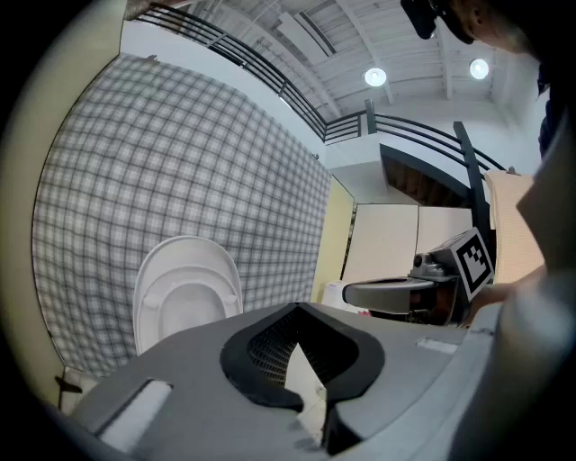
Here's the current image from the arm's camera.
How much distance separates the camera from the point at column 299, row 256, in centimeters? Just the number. 109
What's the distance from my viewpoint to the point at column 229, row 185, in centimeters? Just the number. 62
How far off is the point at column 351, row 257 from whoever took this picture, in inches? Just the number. 72
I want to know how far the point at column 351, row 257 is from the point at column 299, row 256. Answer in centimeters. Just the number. 111
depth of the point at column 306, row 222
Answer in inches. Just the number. 44
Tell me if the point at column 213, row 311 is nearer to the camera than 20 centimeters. Nope.
